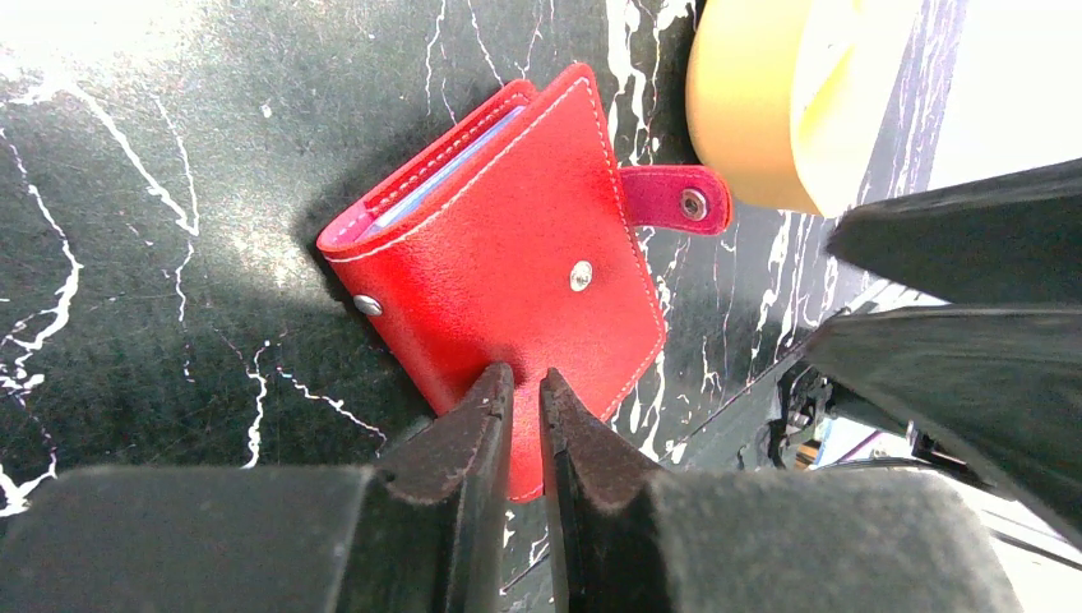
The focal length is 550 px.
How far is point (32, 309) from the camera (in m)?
0.087
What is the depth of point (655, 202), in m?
0.152
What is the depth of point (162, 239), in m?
0.098
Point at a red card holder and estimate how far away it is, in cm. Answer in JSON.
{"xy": [502, 277], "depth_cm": 13.4}
